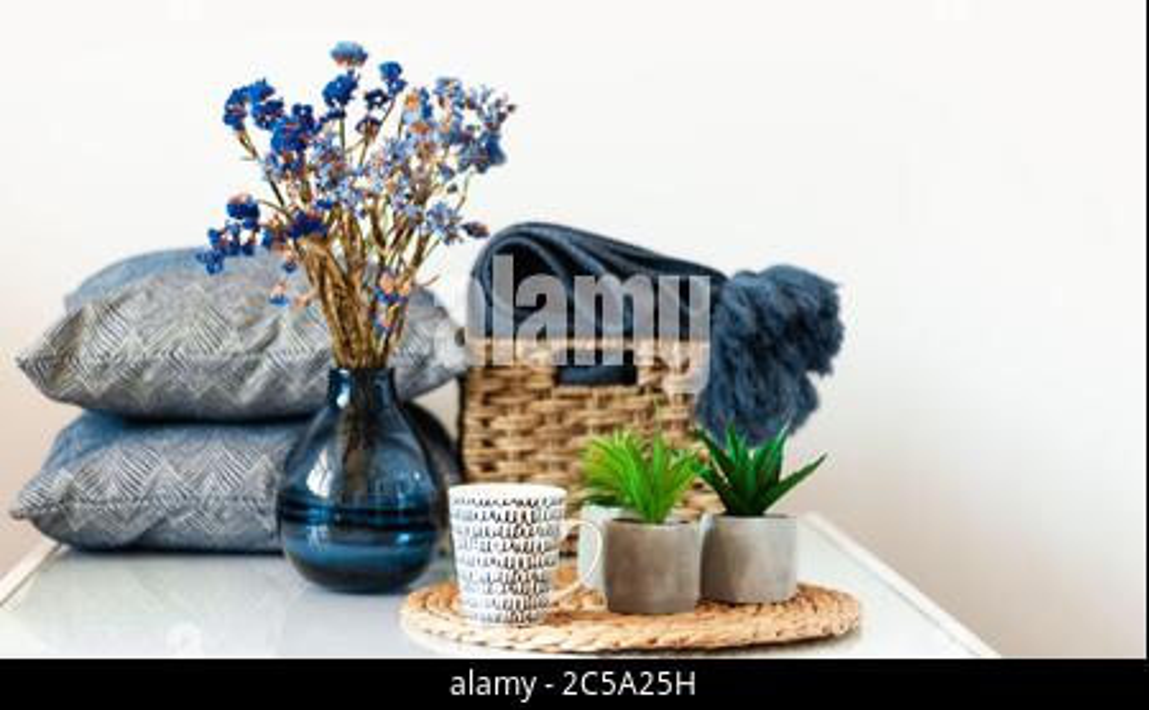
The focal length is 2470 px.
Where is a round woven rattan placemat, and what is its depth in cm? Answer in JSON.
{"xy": [637, 632], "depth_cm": 196.8}
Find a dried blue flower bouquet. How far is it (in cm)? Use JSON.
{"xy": [358, 192], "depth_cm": 207.5}
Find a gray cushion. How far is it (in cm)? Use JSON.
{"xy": [213, 343], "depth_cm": 228.9}
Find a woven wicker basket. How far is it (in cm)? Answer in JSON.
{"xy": [570, 415], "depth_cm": 234.5}
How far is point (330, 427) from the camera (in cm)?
214.4
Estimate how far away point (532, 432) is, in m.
2.35
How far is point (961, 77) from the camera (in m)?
2.84
